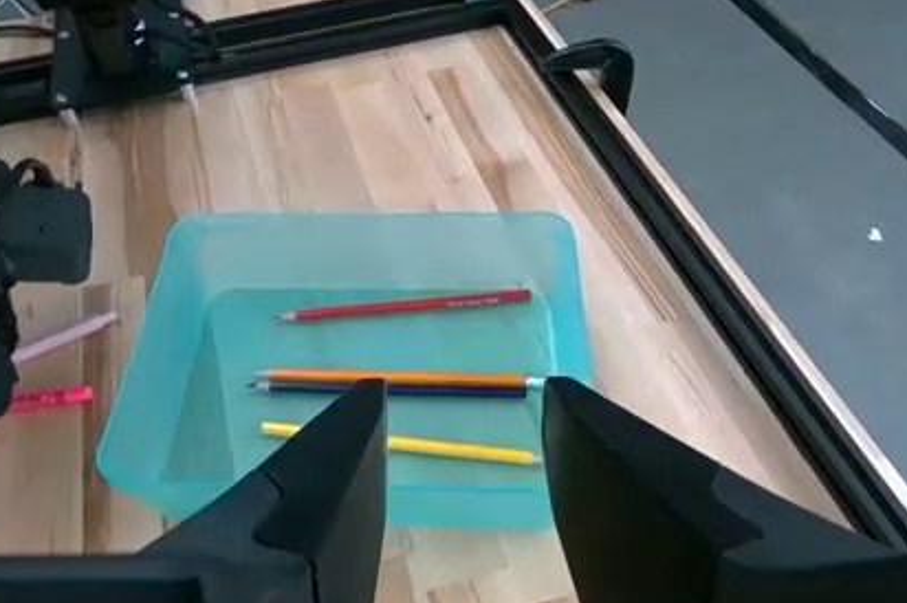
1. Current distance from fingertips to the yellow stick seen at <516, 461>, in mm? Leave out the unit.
324
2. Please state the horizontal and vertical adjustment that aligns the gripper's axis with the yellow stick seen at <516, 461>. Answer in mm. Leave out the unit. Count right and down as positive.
52, 187
